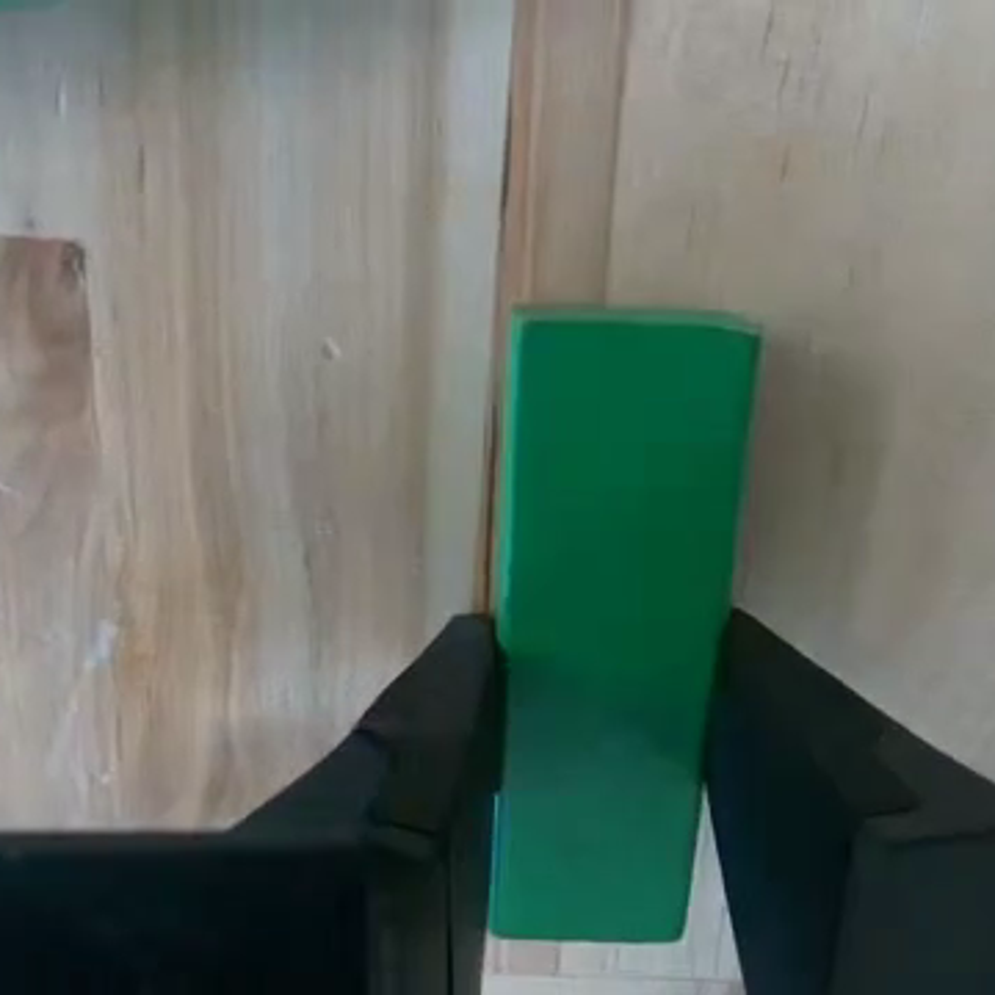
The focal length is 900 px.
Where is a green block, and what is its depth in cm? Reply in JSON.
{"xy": [631, 382], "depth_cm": 8.5}
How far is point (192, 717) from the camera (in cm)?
11.3
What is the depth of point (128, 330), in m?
0.098
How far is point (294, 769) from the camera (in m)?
0.116
